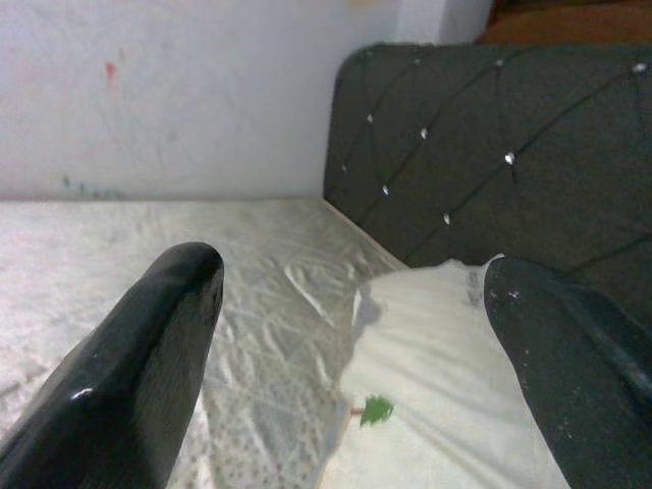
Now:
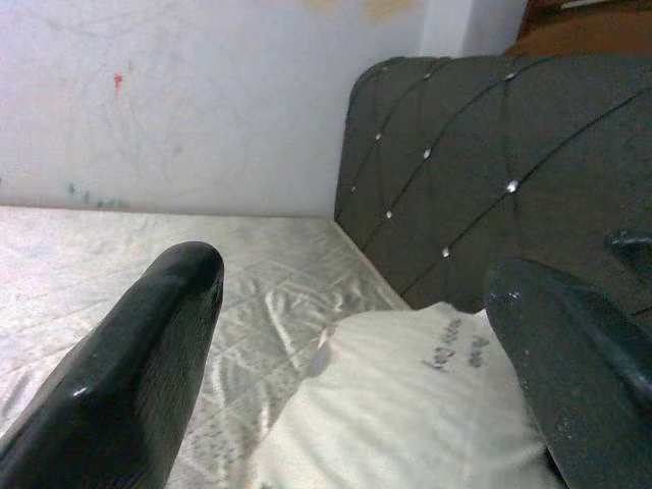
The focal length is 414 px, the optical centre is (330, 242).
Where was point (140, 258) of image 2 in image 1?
[156, 243]
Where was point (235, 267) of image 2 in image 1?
[249, 246]
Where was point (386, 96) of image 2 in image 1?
[376, 80]
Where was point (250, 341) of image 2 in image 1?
[285, 308]
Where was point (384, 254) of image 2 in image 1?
[382, 226]
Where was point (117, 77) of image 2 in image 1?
[109, 66]
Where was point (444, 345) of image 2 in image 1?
[472, 290]
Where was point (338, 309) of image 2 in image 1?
[352, 276]
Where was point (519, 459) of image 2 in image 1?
hidden
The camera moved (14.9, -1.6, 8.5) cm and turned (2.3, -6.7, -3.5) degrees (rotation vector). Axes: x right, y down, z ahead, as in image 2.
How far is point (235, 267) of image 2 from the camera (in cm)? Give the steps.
In image 1: (249, 246)
Lens distortion: small
With the camera's turn undone = (249, 246) rotated by (-2.3, 6.7, 3.5) degrees = (298, 259)
Disparity in x = 298 - 235 = 63 px
Pixels from centre = 298 - 330 = -32 px
Depth = (focal length * move right - pixels from centre * move ahead) / disparity = (414 * 14.9 - (-32) * 8.5) / 63 = (6168.6 - (-272)) / 63 = 6440.6 / 63 = 102.2 cm
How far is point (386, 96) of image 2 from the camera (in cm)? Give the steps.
In image 1: (376, 80)
Lens distortion: small
With the camera's turn undone = (376, 80) rotated by (-2.3, 6.7, 3.5) degrees = (434, 100)
Disparity in x = 434 - 386 = 48 px
Pixels from centre = 434 - 330 = 104 px
Depth = (focal length * move right - pixels from centre * move ahead) / disparity = (414 * 14.9 - 104 * 8.5) / 48 = (6168.6 - 884) / 48 = 5284.6 / 48 = 110.1 cm
